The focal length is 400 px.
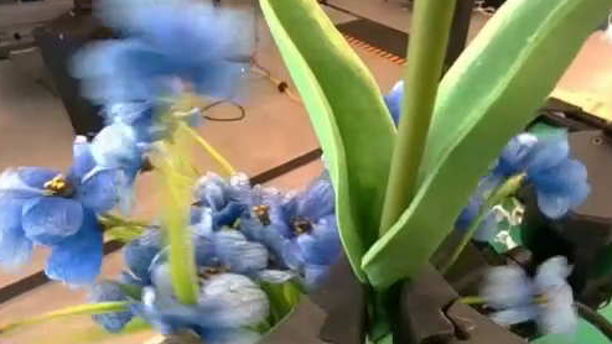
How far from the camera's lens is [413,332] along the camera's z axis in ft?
0.207

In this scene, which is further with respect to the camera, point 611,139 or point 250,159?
point 250,159

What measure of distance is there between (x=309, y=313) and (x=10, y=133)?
2.668m

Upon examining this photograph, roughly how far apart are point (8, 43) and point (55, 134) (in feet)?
2.082

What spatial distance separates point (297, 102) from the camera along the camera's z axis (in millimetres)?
2511

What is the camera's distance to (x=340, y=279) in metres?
0.083

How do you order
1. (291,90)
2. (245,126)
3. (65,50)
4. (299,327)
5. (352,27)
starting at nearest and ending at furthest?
(299,327) → (65,50) → (245,126) → (291,90) → (352,27)

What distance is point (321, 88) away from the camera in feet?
0.307

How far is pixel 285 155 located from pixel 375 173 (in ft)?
6.495

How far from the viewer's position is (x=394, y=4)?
402.4cm

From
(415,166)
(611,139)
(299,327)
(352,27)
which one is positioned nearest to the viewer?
(299,327)

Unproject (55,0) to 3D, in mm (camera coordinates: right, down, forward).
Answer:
(-1290, -882, 2195)

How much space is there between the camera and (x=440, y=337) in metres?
0.058

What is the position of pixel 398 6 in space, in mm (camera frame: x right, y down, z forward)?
(917, -1631, 3989)

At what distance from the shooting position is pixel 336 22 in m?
3.594

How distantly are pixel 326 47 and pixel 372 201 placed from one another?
3.7cm

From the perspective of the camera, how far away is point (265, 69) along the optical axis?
2861mm

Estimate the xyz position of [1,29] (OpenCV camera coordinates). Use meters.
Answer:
(-1.532, -0.720, 2.161)

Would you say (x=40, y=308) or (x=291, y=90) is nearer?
(x=40, y=308)

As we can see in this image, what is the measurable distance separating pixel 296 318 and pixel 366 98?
53 millimetres

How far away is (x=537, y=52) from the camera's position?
7.5 centimetres

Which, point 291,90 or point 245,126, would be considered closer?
point 245,126
